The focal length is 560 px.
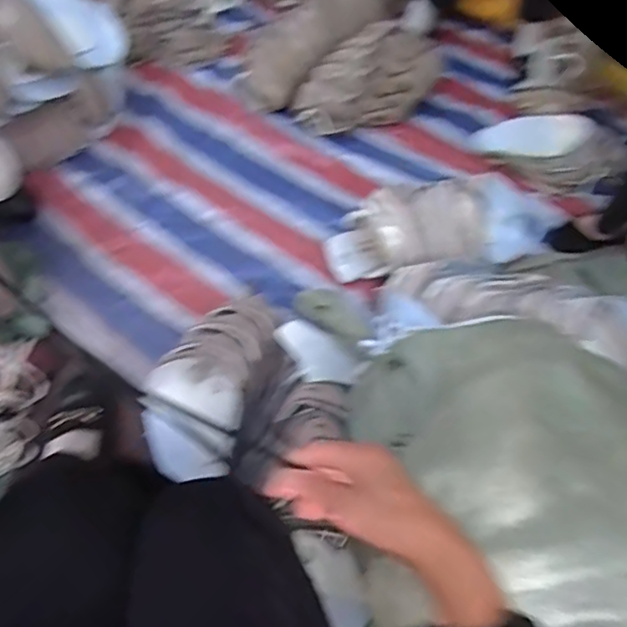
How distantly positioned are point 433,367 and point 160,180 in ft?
2.567

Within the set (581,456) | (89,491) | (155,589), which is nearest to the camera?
(155,589)

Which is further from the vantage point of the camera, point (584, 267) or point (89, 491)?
point (584, 267)

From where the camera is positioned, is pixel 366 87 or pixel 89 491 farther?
pixel 366 87

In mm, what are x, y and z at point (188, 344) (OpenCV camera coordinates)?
(-196, 48, 887)

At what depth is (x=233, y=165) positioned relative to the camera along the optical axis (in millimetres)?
1302

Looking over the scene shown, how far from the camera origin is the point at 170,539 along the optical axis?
1.456 feet

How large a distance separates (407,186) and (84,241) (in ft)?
2.140

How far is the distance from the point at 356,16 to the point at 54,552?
50.48 inches

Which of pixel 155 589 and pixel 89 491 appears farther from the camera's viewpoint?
pixel 89 491

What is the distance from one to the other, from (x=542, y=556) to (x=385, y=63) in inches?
41.49

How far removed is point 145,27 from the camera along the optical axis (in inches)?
57.45

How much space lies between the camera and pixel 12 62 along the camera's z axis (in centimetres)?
102.8

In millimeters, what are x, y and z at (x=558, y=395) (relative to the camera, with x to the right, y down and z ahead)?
(261, 88, 601)

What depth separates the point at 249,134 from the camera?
135.1 cm

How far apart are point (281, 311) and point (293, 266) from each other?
0.158m

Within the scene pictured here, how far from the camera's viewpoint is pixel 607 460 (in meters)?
0.549

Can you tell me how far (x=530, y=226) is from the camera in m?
1.149

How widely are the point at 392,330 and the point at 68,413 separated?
1.655 feet

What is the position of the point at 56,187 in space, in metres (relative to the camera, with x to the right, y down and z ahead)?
(-0.547, -0.268, 1.200)

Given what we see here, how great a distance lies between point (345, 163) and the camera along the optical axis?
1.273m

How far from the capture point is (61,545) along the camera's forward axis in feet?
1.455

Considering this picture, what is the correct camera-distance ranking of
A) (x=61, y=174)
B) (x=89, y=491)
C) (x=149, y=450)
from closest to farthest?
1. (x=89, y=491)
2. (x=149, y=450)
3. (x=61, y=174)
